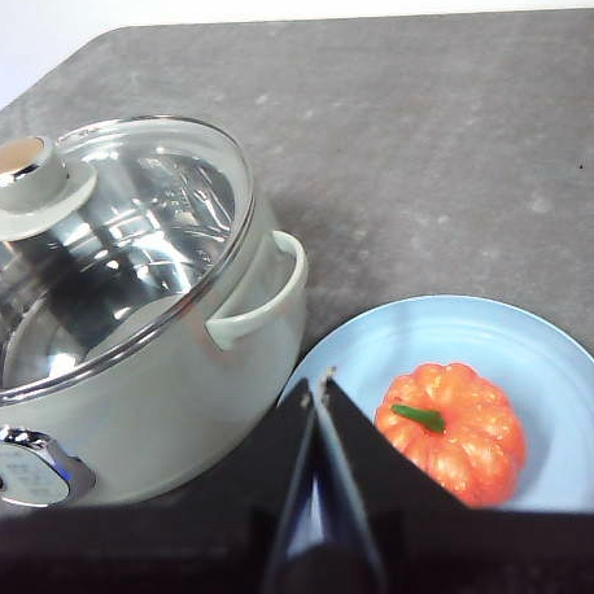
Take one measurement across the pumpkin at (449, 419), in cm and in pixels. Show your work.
True size ≈ 7.6 cm
Endpoints: (399, 378), (517, 475)
Size in the image = √((517 − 399)² + (475 − 378)²) = 153 px
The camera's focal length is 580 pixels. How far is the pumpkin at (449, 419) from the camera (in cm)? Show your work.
Depth = focal length × true size / size in the image = 580 × 7.6 / 153 = 28.8 cm
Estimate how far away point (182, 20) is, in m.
0.93
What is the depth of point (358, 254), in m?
0.48
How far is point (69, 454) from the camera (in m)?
0.30
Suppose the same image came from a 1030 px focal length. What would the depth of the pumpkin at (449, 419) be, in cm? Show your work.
Depth = focal length × true size / size in the image = 1030 × 7.6 / 153 = 51.2 cm
